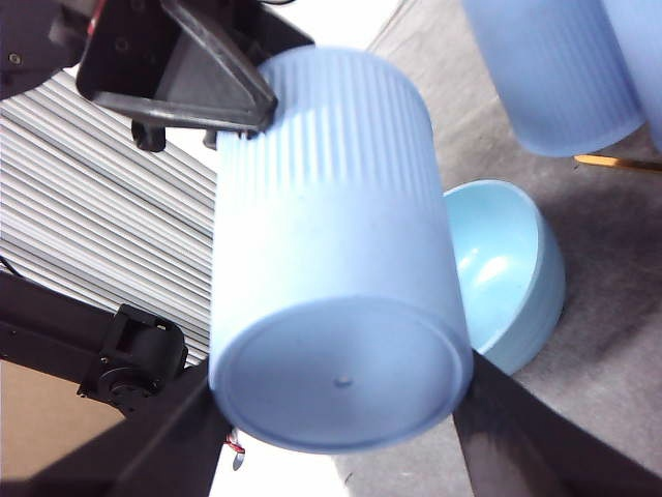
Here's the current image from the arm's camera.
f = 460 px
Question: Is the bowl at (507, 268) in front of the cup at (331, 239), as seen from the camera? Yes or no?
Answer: no

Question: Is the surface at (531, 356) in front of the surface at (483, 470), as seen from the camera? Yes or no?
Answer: no

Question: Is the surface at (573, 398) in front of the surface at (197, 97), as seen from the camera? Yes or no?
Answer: no

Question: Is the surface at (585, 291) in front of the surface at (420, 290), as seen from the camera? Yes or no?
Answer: no

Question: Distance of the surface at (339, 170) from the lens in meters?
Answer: 0.097 metres

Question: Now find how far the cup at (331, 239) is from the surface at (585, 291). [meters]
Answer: 0.204 metres

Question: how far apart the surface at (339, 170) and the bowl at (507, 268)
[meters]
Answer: 0.208 metres

